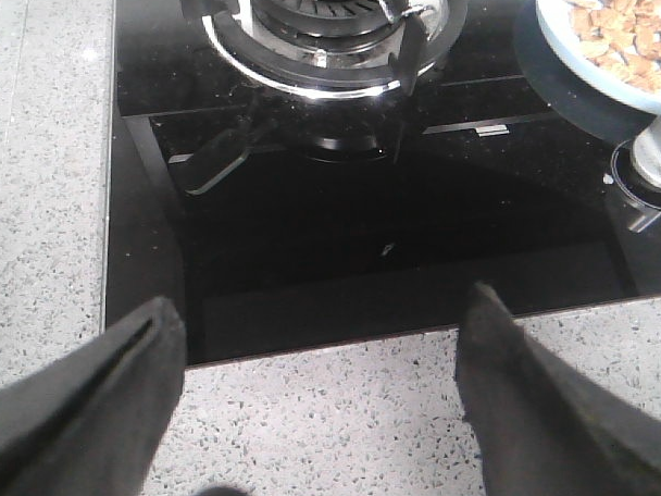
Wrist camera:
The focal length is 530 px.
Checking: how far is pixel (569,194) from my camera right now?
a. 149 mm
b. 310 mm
b
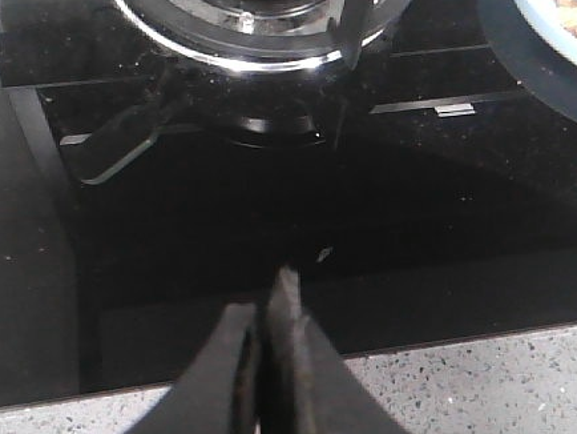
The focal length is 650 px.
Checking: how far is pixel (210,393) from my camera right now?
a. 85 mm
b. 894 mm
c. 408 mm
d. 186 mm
a
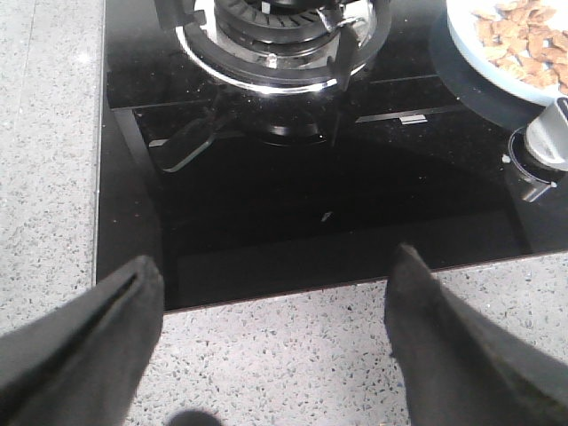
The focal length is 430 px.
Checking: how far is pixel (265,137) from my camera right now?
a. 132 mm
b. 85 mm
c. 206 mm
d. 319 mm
d
